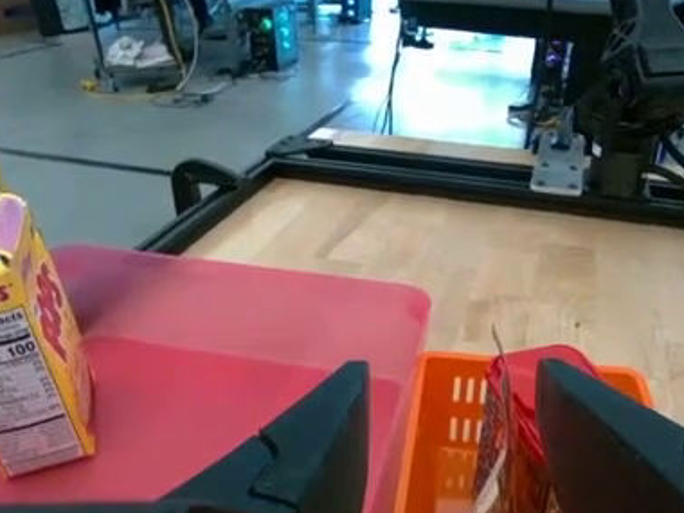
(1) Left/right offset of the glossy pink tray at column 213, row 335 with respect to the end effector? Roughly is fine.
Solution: 13 cm to the left
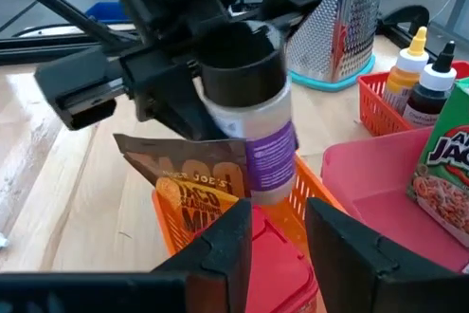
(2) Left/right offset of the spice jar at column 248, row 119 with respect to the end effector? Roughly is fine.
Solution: 1 cm to the left
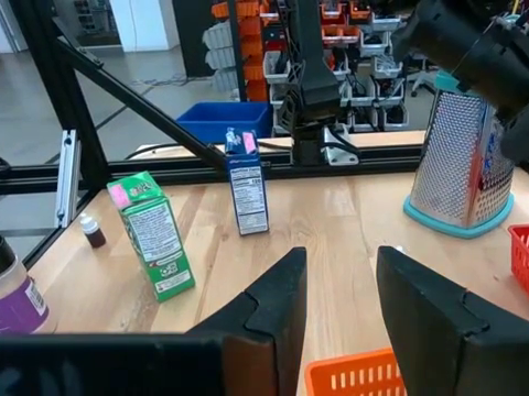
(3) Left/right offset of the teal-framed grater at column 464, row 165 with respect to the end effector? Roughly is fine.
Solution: 18 cm to the right
